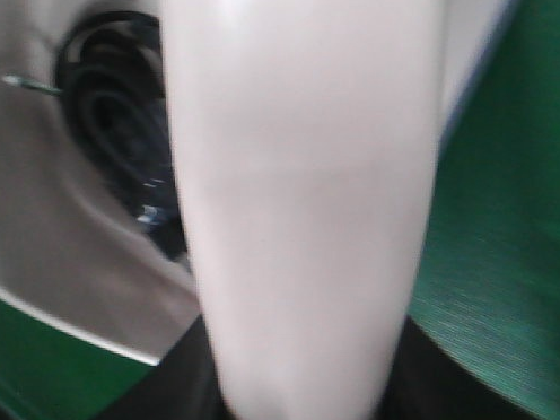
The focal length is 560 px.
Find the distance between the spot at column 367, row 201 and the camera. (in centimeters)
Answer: Maybe 7.8 cm.
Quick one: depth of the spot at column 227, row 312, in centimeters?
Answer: Roughly 9.9 cm.
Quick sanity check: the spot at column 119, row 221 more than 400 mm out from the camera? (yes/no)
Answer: no
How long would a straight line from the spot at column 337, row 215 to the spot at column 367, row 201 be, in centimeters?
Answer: I get 0.5 cm.
